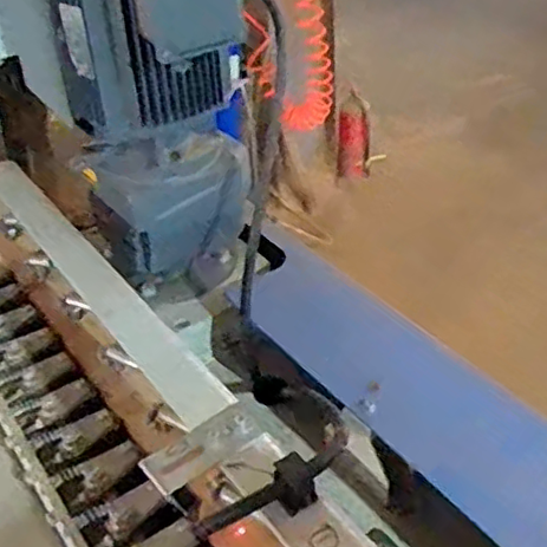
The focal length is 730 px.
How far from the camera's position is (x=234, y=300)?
0.93 metres

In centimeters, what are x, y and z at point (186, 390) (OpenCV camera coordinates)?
(-11.0, 14.7, 94.5)

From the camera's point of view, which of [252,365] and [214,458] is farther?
[252,365]

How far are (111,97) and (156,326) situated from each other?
28.8 cm

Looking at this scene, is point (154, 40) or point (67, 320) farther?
point (67, 320)

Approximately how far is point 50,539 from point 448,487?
1.352ft

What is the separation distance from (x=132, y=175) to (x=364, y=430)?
0.41 metres

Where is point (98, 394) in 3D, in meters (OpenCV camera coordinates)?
(-0.200, 0.137, 0.859)

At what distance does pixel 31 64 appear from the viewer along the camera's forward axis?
3.264ft

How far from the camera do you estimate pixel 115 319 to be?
0.93 metres

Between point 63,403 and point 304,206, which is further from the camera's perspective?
point 304,206

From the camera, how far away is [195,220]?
2.997ft

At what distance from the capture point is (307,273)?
0.94m

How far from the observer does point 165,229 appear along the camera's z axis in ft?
2.91

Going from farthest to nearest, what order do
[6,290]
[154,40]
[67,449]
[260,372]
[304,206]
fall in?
[304,206] → [6,290] → [260,372] → [67,449] → [154,40]

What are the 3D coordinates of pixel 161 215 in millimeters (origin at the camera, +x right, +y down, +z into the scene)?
(-132, -69, 867)

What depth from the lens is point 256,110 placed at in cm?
243.7

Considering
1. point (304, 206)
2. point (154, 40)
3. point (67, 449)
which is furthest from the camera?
point (304, 206)

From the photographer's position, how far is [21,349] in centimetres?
91.0

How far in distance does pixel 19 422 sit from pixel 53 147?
41.7 centimetres

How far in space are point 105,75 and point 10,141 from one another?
1.327 ft

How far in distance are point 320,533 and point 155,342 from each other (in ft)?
1.48

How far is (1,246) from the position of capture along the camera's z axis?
1112mm
